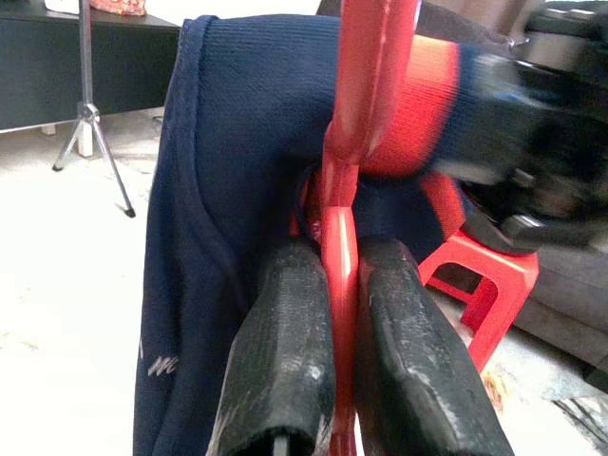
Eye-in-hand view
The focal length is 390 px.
estimated depth of the spot at pixel column 180, row 238: 12.3 cm
direct distance the spot at pixel column 243, row 149–the spot at pixel column 594, row 272: 120.6 cm
closest to lens, the spot at pixel column 243, row 149 or the spot at pixel column 594, row 272: The spot at pixel column 243, row 149
